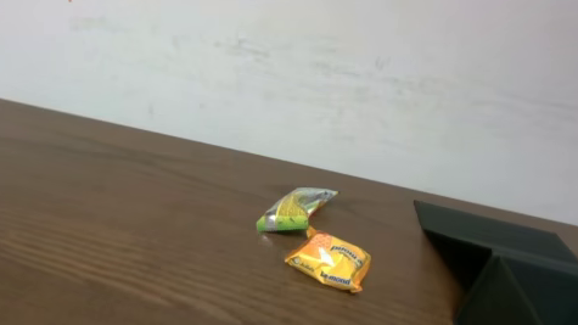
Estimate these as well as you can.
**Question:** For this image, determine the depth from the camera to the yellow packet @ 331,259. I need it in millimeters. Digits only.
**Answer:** 379

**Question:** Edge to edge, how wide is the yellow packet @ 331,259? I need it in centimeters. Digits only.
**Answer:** 6.8

